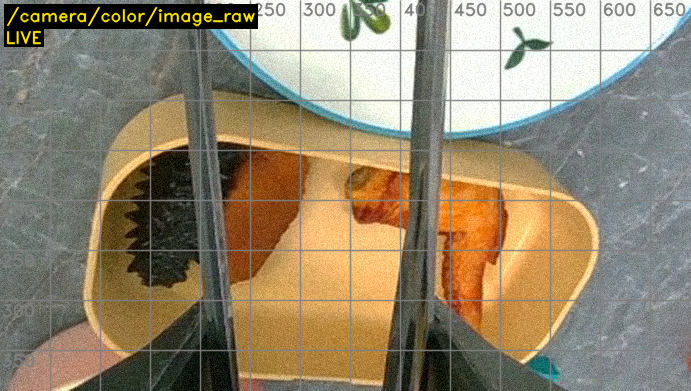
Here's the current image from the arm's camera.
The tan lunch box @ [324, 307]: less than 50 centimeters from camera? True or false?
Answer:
True
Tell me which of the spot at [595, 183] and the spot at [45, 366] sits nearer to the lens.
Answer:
The spot at [45, 366] is in front.
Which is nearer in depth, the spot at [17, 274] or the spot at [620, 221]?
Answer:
That's the spot at [17, 274].
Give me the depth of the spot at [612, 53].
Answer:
It's roughly 24.9 centimeters from the lens.
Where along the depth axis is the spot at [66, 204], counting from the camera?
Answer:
24.9 centimeters.
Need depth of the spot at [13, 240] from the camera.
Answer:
Depth: 25.2 centimeters.
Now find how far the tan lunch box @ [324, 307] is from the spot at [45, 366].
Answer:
Roughly 11.6 centimeters in a straight line.
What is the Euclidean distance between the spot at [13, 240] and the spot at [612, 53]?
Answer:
23.4 centimeters or so.
